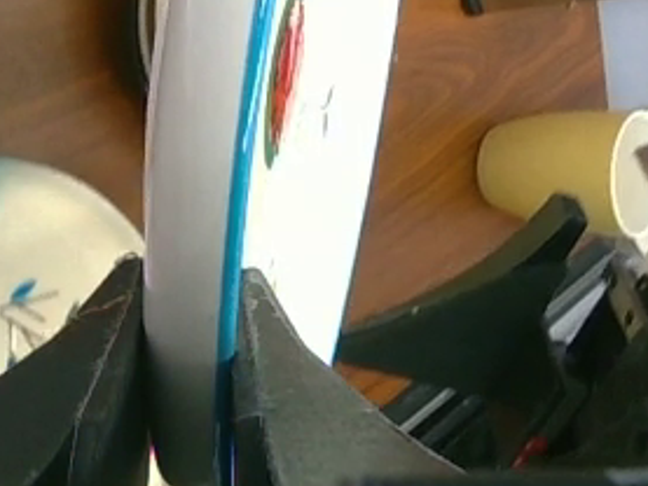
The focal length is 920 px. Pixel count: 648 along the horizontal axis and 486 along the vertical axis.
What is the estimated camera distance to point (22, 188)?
13.19 inches

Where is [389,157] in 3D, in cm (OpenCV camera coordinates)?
(4.0, -5.3, 56.6)

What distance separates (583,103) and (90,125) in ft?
1.570

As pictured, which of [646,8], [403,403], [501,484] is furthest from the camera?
[646,8]

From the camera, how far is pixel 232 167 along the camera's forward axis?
9.8cm

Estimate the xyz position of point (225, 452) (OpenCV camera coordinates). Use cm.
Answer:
(-1.2, 2.5, 11.3)

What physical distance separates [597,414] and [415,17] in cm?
31.5

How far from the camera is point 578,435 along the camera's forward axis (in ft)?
1.114

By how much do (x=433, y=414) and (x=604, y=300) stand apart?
0.280 meters

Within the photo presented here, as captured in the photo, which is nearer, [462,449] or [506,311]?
[506,311]

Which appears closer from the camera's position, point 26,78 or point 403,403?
point 26,78

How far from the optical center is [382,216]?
0.566 meters

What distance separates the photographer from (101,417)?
86mm

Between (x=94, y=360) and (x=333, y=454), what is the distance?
0.034 meters

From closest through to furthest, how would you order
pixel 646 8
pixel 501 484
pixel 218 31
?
pixel 501 484 → pixel 218 31 → pixel 646 8

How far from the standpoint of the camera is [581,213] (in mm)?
374

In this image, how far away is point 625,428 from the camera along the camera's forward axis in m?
0.292

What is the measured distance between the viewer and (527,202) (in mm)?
624

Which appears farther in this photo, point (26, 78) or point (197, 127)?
point (26, 78)

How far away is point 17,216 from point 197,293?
0.254m

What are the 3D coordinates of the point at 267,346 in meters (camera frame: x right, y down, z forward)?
(-0.006, 0.011, 0.105)

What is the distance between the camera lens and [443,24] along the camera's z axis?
59.7 centimetres

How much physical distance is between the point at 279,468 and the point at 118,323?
4.5 centimetres
